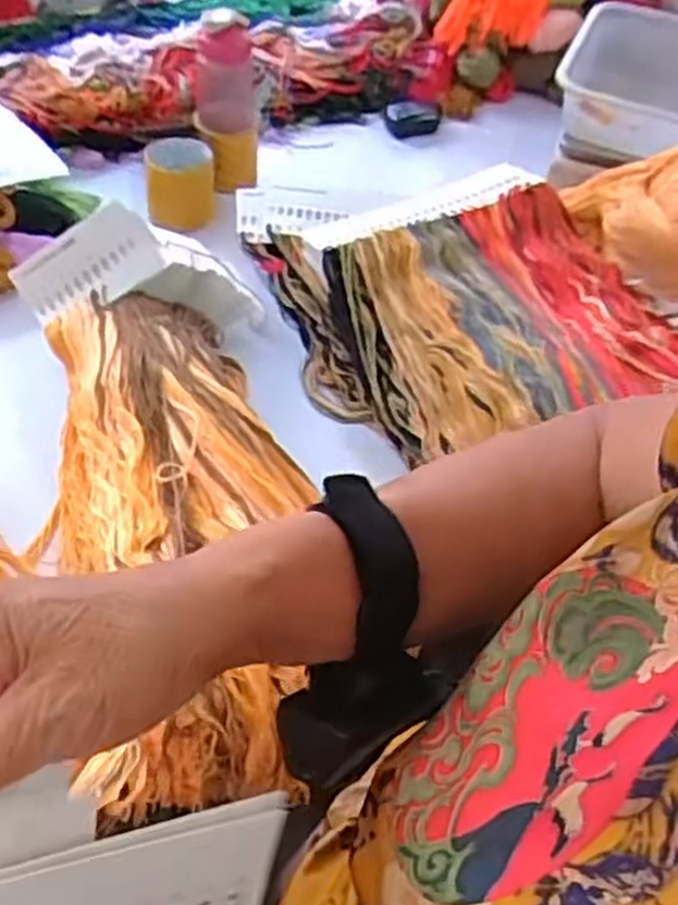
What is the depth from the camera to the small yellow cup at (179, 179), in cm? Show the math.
Opposite edges: (181, 137), (181, 233)
Actual span across the view: about 11.9 cm
Span in the image = 233 - 137 = 96 px
Focal length: about 850 px
Depth = focal length * actual span / span in the image = 850 * 11.9 / 96 = 105.4 cm
